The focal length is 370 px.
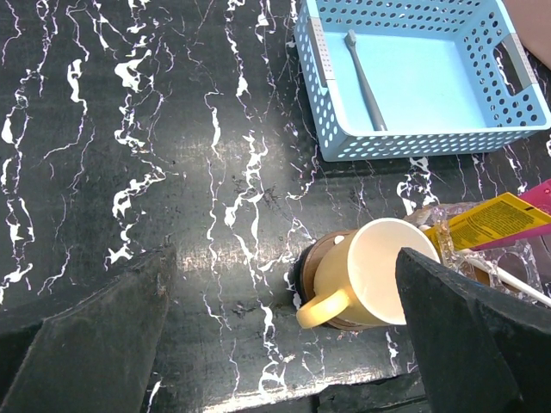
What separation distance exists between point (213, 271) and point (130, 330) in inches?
10.33

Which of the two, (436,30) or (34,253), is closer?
(34,253)

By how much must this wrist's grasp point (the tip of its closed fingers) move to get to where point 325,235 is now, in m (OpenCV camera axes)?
(0.051, 0.013, 0.262)

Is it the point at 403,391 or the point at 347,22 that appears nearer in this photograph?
the point at 403,391

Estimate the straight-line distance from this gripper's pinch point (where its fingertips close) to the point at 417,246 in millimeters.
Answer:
183

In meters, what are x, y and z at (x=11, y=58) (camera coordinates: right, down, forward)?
(-0.268, -0.151, 0.387)

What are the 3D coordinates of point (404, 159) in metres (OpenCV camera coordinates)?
(0.165, -0.060, 0.471)

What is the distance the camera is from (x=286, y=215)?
40.7 centimetres

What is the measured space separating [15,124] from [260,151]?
0.242 m

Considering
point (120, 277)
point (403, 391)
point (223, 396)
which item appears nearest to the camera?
point (120, 277)

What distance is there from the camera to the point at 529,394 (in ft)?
0.215

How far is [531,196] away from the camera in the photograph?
0.966ft

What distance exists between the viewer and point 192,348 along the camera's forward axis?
34.2 cm

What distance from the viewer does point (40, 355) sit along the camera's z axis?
0.070 meters

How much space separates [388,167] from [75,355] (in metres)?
0.431

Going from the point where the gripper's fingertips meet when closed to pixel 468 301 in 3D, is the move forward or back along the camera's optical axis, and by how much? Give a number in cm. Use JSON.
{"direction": "back", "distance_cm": 6.1}

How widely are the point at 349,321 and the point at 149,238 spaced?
0.666 ft

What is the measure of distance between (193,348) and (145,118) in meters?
0.241

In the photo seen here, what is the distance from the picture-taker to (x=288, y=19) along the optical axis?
498mm

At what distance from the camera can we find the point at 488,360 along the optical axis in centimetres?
7.9

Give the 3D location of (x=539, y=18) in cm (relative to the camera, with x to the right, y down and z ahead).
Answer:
(41.2, -29.3, 55.9)

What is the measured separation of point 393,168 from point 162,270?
1.267 ft

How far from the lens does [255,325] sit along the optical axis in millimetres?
362

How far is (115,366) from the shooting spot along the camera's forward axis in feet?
0.327

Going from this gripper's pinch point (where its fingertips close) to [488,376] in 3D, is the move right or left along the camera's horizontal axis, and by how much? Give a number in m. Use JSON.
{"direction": "right", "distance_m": 0.043}

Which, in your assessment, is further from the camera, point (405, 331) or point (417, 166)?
point (417, 166)

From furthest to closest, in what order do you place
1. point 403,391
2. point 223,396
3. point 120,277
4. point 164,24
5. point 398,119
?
point 398,119 > point 164,24 > point 403,391 > point 223,396 > point 120,277
